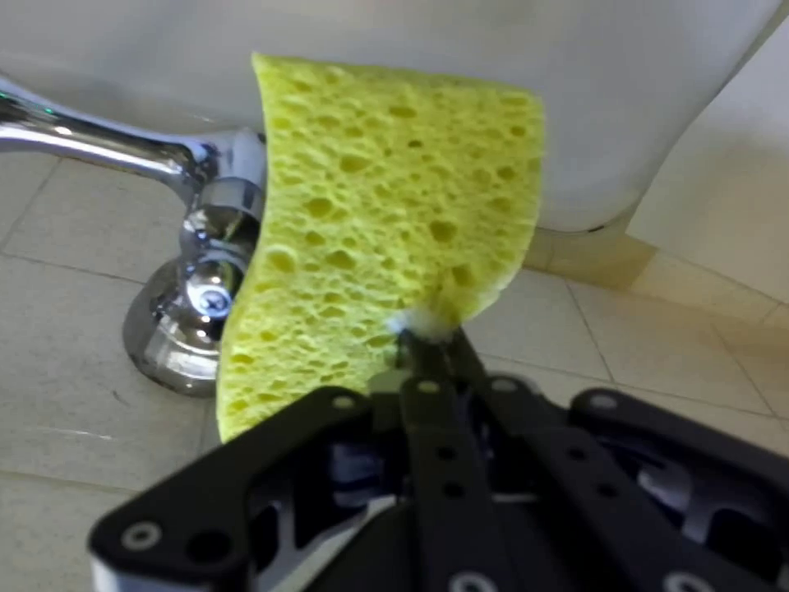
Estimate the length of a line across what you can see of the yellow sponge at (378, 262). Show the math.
True size ≈ 6.1 cm
Opposite edges: (255, 249), (513, 277)
Apparent size = sqrt((513 - 255)^2 + (277 - 249)^2) = 260 px
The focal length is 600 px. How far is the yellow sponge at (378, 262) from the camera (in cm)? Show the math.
Depth = focal length * true size / apparent size = 600 * 6.1 / 260 = 14.1 cm
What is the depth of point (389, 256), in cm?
14.0
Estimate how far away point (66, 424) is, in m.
0.228
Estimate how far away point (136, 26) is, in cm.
34.3
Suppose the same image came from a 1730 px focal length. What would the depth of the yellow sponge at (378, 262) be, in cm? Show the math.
Depth = focal length * true size / apparent size = 1730 * 6.1 / 260 = 40.6 cm
